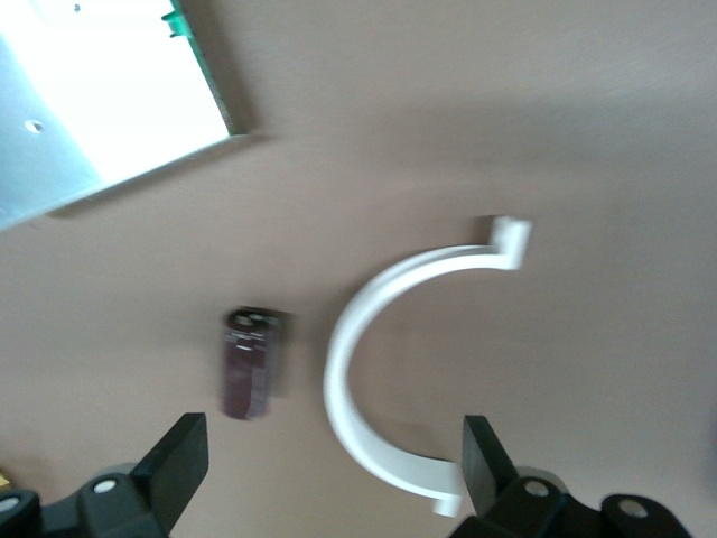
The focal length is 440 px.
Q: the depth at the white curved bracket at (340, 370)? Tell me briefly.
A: I'd say 24.9 centimeters.
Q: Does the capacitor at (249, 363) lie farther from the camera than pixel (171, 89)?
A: Yes
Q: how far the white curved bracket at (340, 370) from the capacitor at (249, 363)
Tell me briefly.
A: Close to 5.1 centimeters.
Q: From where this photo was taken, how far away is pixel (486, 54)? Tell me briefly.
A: Around 21.1 centimeters.
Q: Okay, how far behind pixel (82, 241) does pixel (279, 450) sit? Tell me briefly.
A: The gap is 4.9 centimeters.
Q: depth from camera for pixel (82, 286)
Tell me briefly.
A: Roughly 25.6 centimeters from the viewpoint.
